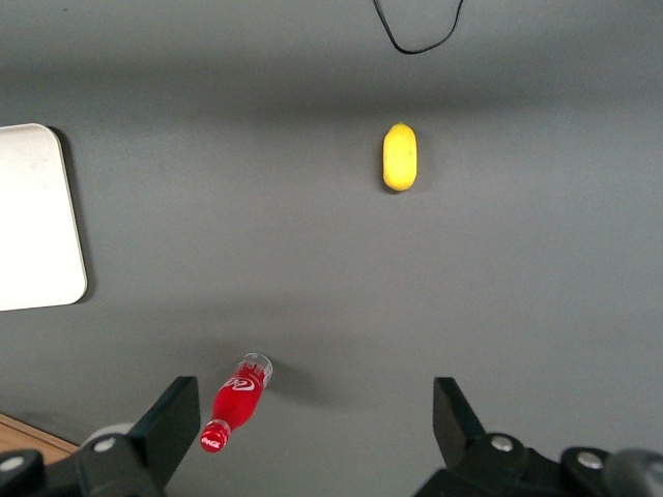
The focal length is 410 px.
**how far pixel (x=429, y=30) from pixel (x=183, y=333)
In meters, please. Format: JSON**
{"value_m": 0.538}

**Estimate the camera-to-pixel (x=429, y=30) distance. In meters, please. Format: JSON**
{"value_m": 0.531}

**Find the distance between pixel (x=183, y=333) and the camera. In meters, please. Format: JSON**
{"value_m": 0.607}

